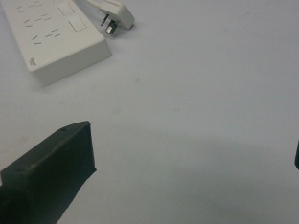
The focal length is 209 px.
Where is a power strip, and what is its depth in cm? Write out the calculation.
Location: (55, 36)
Edges: (18, 45), (84, 15)
Apparent size = √((84 − 18)² + (45 − 15)²) = 72 px
Actual size ≈ 8.4 cm
Distance = focal length × actual size ÷ apparent size = 209 × 8.4 ÷ 72 = 24.4 cm
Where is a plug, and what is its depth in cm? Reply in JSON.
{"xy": [117, 16], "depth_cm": 25.8}
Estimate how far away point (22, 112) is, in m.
0.210
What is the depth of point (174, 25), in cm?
28.2
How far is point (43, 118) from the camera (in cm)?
20.4
